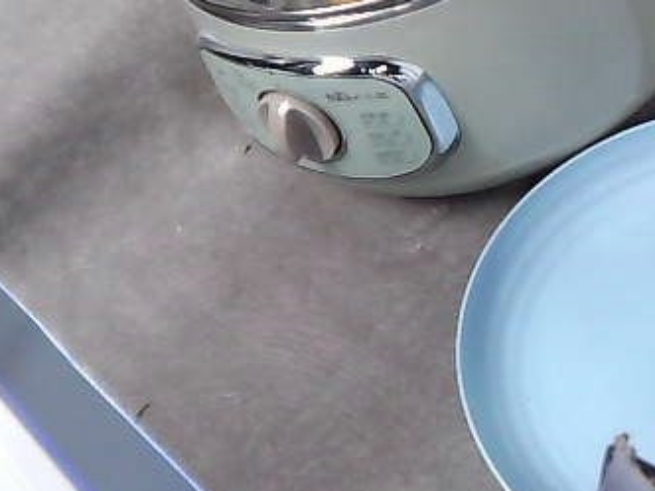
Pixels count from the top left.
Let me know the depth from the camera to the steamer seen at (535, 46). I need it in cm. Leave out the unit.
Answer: 34.2
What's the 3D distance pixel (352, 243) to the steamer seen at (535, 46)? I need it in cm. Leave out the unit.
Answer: 14.4
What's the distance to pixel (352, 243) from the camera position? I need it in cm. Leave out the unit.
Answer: 44.7
